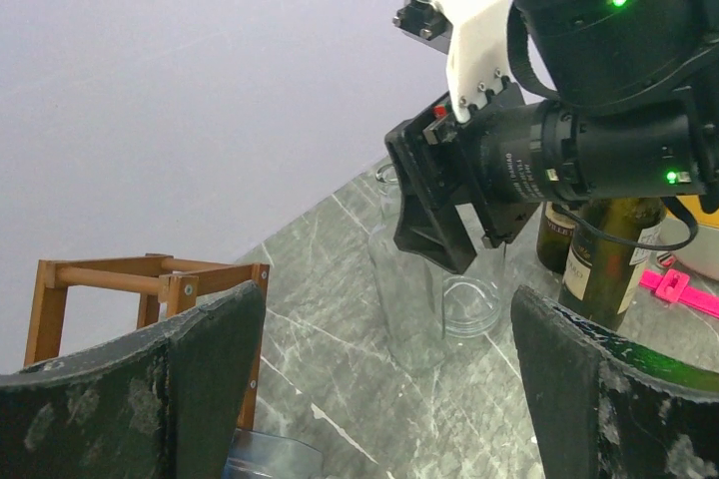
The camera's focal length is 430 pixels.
Query: What's the approach distance from the fingertips to the dark bottle located at (605, 263)?
1) 0.359 m 2) 0.078 m 3) 0.167 m 4) 0.036 m
Result: 3) 0.167 m
Query: The dark bottle located at (605, 263) on the left side of the tool?
1) Yes 2) No
Result: 2) No
